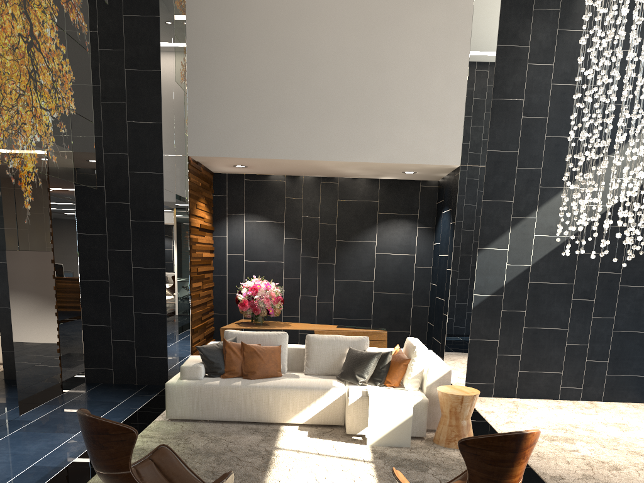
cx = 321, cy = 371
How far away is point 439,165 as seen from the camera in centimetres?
639

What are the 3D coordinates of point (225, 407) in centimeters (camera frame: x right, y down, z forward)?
(-97, 36, 543)

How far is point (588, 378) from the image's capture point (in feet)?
22.6

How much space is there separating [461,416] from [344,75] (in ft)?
13.5

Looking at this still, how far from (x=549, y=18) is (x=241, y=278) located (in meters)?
4.92

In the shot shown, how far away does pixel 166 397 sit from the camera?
5427mm

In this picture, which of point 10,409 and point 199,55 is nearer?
point 10,409

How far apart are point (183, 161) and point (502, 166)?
375 cm

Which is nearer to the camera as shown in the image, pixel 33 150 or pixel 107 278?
pixel 33 150

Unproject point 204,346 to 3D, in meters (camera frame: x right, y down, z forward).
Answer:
(-1.22, -0.26, 5.60)

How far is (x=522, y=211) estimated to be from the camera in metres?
6.47

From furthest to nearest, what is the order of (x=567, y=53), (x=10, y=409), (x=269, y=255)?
(x=269, y=255) > (x=567, y=53) > (x=10, y=409)

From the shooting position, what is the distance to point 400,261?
7882mm

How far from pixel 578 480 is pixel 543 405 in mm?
2437

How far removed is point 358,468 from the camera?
175 inches

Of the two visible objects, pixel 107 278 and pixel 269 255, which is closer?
pixel 107 278

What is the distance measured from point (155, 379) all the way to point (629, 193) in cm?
564

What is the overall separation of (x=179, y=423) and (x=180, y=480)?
225cm

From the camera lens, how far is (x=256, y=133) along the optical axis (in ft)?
20.8

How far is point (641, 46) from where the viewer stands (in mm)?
6087

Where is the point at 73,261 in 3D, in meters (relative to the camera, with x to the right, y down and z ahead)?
(-3.06, -1.36, 6.68)

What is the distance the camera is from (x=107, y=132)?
20.9 feet

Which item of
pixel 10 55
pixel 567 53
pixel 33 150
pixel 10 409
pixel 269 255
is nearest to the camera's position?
pixel 10 55
